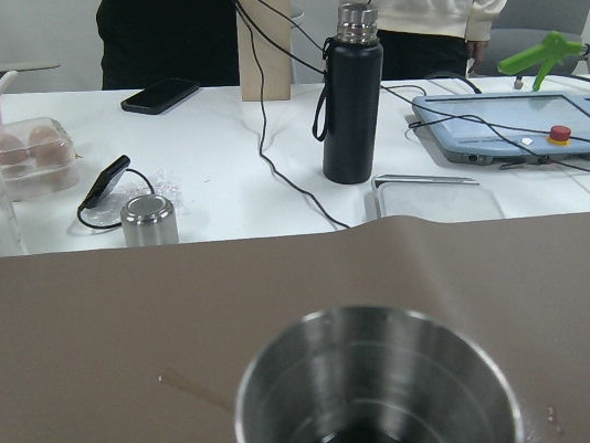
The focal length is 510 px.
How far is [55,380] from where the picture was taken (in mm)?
307

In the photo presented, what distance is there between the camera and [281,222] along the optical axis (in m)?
0.635

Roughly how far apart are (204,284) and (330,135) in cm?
36.9

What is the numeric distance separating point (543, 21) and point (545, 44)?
1.196 metres

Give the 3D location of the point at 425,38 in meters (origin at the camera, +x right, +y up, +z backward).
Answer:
(0.328, 0.460, -1.275)

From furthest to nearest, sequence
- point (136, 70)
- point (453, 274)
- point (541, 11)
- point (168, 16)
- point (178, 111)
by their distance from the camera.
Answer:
point (541, 11) → point (136, 70) → point (168, 16) → point (178, 111) → point (453, 274)

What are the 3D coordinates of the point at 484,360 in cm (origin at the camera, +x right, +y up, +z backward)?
(8.1, -5.9, -21.6)

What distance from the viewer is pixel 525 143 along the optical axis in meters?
0.761

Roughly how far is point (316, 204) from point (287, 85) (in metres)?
0.384

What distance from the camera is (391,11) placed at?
4.071 ft

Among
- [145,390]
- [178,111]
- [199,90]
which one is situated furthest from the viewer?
[199,90]

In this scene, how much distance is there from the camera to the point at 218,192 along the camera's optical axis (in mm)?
695

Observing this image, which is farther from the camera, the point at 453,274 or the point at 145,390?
the point at 453,274

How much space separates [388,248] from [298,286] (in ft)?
0.269

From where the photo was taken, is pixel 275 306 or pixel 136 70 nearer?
pixel 275 306

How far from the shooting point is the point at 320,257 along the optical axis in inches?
15.92

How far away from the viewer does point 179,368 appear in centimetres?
31.4

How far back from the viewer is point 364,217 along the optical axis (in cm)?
64.5

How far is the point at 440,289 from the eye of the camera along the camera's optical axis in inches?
14.59

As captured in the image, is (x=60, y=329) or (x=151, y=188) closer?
(x=60, y=329)

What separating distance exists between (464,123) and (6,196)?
0.653 m

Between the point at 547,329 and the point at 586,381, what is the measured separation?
4.3 centimetres

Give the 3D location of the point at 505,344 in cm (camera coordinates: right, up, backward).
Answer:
(13.7, -8.0, -32.9)
